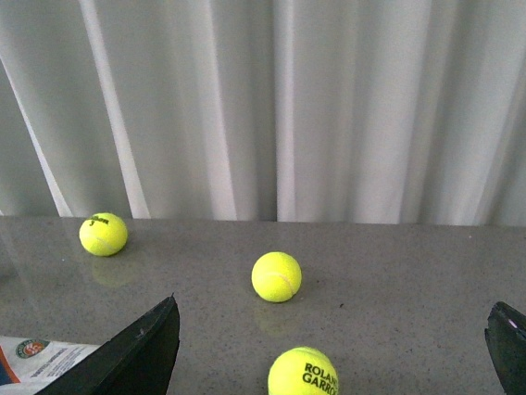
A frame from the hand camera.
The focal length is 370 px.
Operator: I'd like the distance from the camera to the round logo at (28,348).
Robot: ~15.0 inches
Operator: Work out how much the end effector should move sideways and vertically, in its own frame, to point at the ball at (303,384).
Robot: left by 0.1 inches and down by 8.7 inches
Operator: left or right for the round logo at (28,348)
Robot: left
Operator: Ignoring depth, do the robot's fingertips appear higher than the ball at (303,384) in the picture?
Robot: yes
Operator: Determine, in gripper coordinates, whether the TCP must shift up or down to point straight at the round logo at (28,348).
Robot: down
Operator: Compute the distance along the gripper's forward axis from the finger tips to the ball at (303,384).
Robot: ~5.5 inches
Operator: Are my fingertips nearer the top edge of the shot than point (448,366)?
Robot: yes
